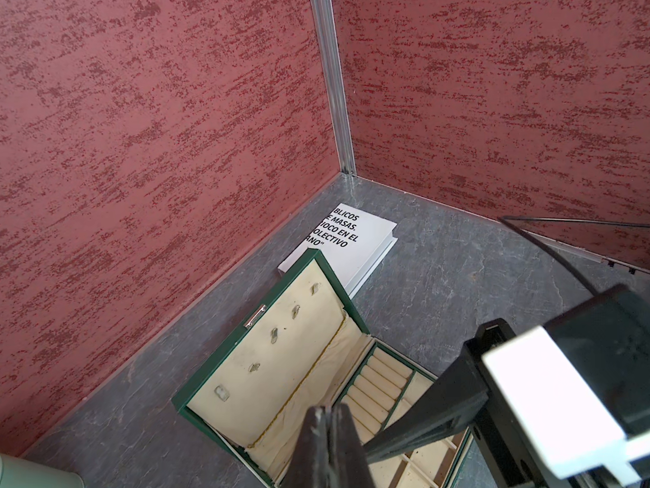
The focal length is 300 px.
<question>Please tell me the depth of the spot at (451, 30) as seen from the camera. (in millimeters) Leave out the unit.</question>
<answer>552</answer>
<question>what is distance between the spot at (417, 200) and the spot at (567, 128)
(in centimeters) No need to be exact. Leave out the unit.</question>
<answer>31</answer>
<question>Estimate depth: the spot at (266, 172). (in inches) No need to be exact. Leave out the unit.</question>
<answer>29</answer>
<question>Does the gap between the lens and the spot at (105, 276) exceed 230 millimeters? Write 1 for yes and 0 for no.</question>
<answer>1</answer>
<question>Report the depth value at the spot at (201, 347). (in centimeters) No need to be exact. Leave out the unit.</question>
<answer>60</answer>
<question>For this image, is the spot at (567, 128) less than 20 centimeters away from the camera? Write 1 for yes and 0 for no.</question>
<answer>0</answer>
